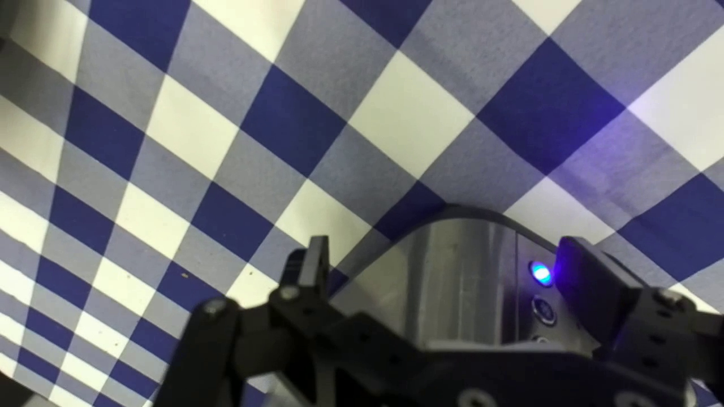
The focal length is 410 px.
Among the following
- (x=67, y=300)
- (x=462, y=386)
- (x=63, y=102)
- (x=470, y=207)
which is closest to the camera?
(x=462, y=386)

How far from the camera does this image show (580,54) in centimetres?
16.4

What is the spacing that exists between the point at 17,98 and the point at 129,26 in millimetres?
101

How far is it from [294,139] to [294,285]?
0.370 feet

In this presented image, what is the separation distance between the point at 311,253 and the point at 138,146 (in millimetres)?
159

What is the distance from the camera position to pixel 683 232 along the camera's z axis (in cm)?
19.1

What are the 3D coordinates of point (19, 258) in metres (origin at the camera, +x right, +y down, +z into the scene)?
(-0.275, 0.042, 0.333)

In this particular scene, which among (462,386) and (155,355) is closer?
(462,386)

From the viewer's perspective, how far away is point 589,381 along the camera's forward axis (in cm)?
8.5

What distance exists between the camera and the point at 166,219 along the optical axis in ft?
0.882

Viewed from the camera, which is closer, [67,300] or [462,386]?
[462,386]

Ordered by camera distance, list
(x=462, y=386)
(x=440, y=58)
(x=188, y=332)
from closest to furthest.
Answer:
1. (x=462, y=386)
2. (x=188, y=332)
3. (x=440, y=58)

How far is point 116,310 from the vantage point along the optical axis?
0.339m

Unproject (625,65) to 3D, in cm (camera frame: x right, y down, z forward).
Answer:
(10.3, -5.5, 16.2)

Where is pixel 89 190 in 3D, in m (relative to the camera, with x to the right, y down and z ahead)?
(-0.179, -0.010, 0.272)

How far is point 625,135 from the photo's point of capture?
0.175m

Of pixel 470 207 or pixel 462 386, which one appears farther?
pixel 470 207

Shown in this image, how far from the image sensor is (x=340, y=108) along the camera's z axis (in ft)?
0.656

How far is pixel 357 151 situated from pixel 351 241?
5.8 cm

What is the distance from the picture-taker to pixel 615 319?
125 millimetres

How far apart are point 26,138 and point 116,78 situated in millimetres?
92

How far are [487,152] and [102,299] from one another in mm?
320

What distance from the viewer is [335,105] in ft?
0.655
